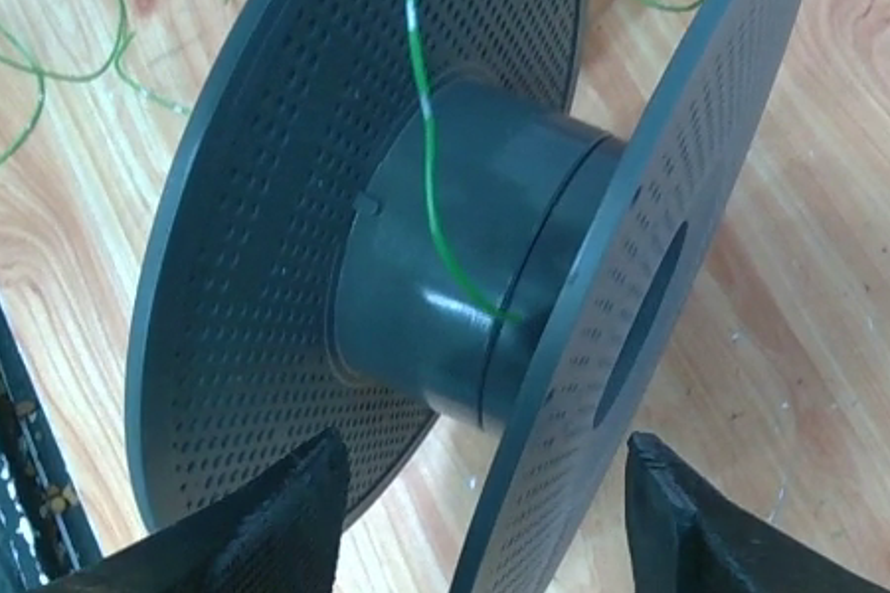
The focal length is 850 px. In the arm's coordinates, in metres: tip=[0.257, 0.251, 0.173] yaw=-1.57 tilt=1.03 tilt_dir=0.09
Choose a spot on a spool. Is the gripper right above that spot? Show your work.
Spool: pixel (311, 329)
Where the gripper would land: (576, 467)
Gap right in the picture ≈ -0.035 m
Gap up in the picture ≈ 0.024 m
Picture right, in the arm's axes = (cos(yaw), sin(yaw)) = (cos(-1.57), sin(-1.57)) = (0.001, -1.000)
Picture up, in the arm's axes = (-sin(yaw), cos(yaw)) = (1.000, 0.001)
Move = gap right × picture right + gap up × picture up = -0.035 × (0.001, -1.000) + 0.024 × (1.000, 0.001) = (0.024, 0.035) m
Goal = tip + move = (0.257, 0.251) + (0.024, 0.035) = (0.281, 0.286) m
Distance to move = √(0.024² + 0.035²) = 0.042 m
Lined up (within 0.02 m)? 0.042 ≥ 0.02, so no
